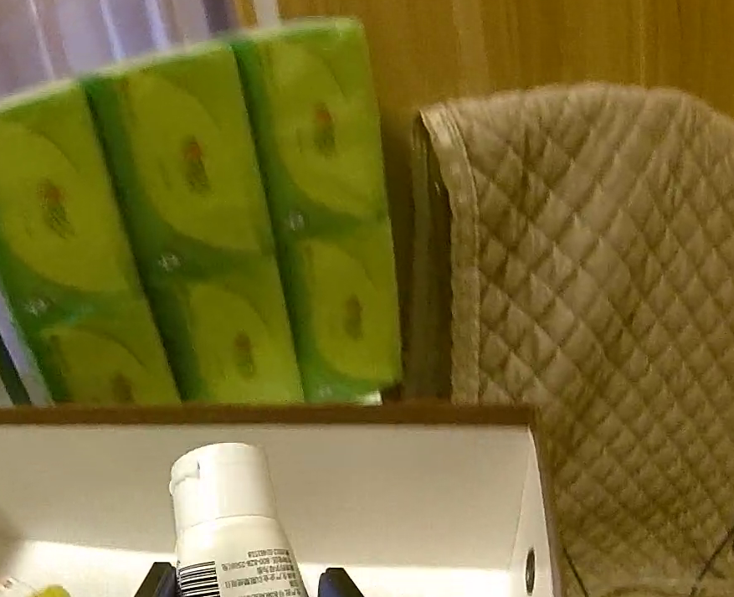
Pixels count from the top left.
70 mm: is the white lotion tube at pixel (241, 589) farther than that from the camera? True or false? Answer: True.
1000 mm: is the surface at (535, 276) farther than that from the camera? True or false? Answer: False.
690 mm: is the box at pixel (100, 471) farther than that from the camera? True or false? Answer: False.
